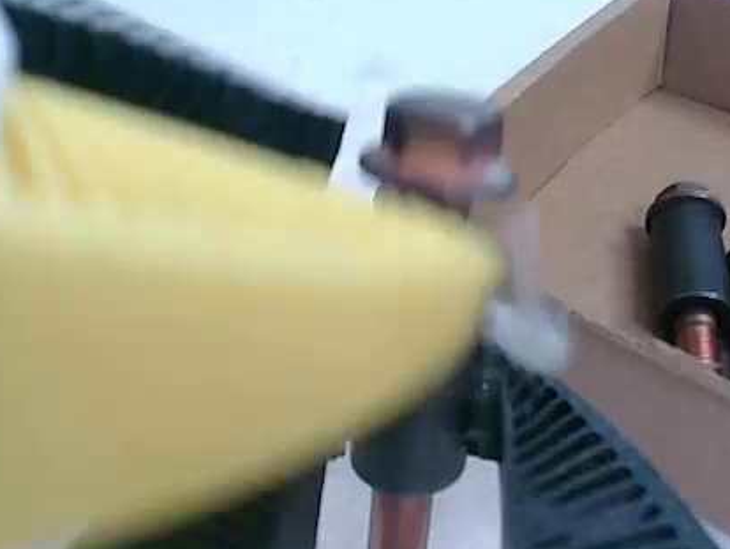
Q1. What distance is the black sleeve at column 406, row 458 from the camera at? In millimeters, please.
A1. Roughly 122 mm.

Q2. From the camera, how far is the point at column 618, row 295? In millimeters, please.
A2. Roughly 216 mm.

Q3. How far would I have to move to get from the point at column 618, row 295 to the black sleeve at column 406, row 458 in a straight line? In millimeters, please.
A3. Roughly 115 mm.

